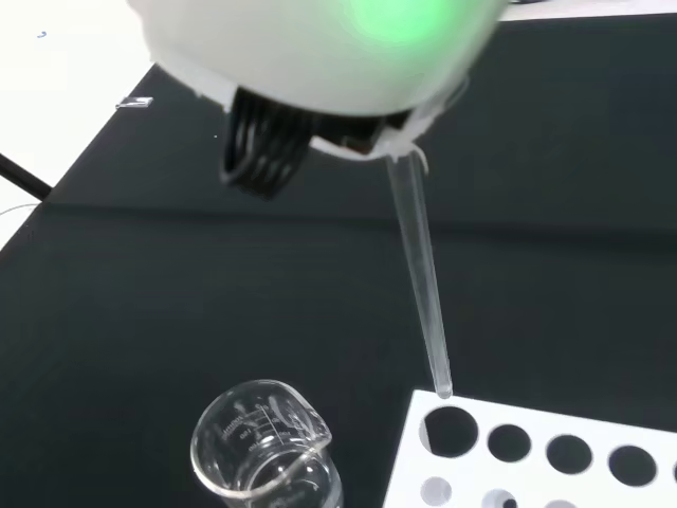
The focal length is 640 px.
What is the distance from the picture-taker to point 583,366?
0.447 metres

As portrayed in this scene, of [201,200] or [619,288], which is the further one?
[201,200]

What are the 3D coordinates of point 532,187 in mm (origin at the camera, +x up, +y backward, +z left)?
(59, -573, -169)

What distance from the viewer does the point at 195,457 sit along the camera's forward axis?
34.8 cm

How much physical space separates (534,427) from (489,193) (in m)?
0.286

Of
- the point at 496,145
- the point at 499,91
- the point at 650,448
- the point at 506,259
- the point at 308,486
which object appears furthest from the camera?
the point at 499,91

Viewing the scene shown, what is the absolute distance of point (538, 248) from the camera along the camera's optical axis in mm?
526

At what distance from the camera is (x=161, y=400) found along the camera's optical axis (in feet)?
1.641

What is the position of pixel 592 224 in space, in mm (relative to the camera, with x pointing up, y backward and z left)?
(25, -530, -205)

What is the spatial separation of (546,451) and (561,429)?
0.54 inches

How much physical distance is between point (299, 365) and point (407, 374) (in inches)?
3.30

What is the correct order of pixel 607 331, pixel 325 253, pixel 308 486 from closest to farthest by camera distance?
pixel 308 486, pixel 607 331, pixel 325 253

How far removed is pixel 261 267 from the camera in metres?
0.575

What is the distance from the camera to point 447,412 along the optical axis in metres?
0.357

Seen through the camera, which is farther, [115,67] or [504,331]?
[115,67]

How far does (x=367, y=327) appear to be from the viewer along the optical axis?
507 mm

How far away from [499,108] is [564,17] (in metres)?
0.179

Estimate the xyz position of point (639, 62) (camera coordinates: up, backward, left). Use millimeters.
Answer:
(195, -663, -302)

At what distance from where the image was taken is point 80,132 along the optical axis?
80.9cm

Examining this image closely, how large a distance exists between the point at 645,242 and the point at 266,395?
32.2 centimetres

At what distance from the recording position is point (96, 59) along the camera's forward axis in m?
0.937

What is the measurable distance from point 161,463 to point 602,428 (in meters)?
0.299
